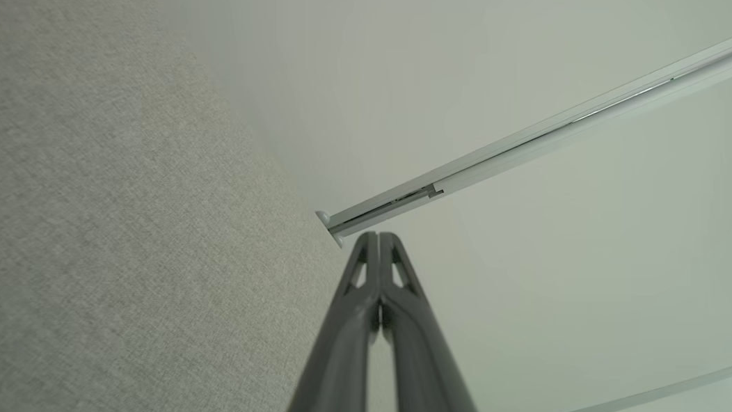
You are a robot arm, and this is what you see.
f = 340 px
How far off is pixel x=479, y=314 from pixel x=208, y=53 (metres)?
about 0.858 meters

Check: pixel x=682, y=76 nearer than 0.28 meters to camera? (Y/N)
N

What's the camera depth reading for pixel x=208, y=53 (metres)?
about 0.609 meters

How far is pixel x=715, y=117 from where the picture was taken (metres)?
about 0.617 meters

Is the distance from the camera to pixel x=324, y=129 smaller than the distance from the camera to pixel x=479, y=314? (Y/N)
Y

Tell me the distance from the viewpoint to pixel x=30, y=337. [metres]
about 0.125 meters

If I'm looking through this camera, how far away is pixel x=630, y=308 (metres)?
about 0.867 meters

